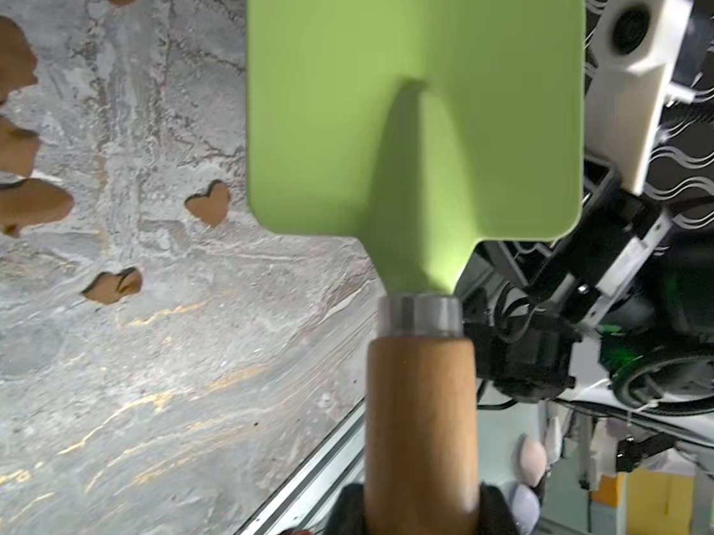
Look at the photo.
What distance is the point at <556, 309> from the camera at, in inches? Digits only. 7
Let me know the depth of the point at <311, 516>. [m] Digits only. 0.37
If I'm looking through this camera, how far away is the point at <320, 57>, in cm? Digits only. 10
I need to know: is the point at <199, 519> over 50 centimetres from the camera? nope
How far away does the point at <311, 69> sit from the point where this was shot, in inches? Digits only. 4
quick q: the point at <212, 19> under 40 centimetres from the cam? yep
